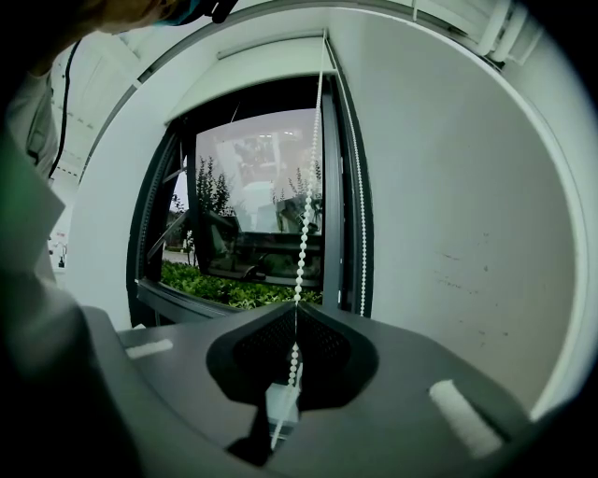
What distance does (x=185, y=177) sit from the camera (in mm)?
535

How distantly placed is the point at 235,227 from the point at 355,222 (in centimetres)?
52.2

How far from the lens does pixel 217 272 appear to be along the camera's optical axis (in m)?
0.65

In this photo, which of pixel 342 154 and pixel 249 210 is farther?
pixel 249 210

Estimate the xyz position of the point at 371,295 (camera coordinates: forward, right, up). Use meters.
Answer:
(0.210, 0.117, -0.098)

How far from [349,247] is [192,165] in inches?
29.38

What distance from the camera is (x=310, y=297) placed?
2.304 ft

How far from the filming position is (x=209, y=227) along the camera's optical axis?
60.7cm

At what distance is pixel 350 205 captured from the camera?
0.826 feet

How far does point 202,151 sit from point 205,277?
742mm

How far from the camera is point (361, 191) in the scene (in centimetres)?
23.7

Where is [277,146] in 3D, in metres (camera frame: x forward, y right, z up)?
(0.484, -0.090, 0.345)

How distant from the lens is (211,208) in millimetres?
581

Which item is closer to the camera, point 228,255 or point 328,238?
point 328,238

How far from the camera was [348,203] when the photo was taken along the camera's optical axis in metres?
0.26

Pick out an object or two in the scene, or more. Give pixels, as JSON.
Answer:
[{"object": "window", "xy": [252, 205]}, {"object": "grey wall", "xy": [458, 215]}, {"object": "thin bead chain", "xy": [307, 216]}, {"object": "pale bar", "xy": [272, 46]}]

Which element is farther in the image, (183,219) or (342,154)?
(183,219)

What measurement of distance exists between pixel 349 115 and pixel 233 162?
1.558ft
